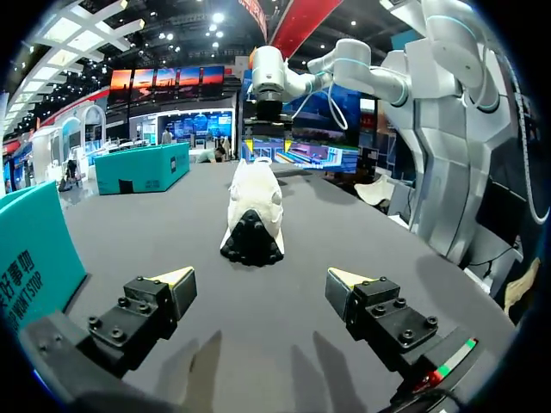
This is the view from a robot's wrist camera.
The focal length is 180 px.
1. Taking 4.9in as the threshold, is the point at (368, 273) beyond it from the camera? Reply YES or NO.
YES.
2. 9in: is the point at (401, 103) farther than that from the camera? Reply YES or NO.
YES.
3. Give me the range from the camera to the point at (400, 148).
43.3in.
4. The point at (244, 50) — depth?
189.2in.
